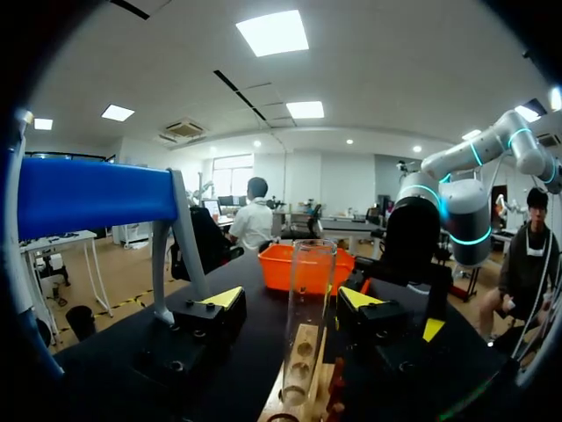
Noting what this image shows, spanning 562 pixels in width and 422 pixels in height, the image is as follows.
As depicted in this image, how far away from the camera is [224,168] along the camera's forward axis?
566.9 centimetres

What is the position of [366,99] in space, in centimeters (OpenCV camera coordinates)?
(117.8, -186.1, 227.0)

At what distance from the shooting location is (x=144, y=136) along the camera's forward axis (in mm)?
3153

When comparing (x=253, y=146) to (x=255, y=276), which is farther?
(x=253, y=146)

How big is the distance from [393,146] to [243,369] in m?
5.01

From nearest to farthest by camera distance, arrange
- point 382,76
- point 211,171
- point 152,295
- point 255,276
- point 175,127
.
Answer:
point 255,276 → point 152,295 → point 382,76 → point 175,127 → point 211,171

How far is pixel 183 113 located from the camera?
260.5 centimetres

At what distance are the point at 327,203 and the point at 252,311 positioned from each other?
4.91 metres

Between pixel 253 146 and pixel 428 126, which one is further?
pixel 253 146

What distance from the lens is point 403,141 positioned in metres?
3.49

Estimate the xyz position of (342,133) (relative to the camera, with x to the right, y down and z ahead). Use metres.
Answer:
(1.143, -1.893, 3.637)

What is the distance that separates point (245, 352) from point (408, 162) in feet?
19.61

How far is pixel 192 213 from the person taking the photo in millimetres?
1102

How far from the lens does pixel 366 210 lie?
16.149ft

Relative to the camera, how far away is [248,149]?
4.94 meters

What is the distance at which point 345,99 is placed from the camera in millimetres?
2379

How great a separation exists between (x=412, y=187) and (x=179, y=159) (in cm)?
580.3
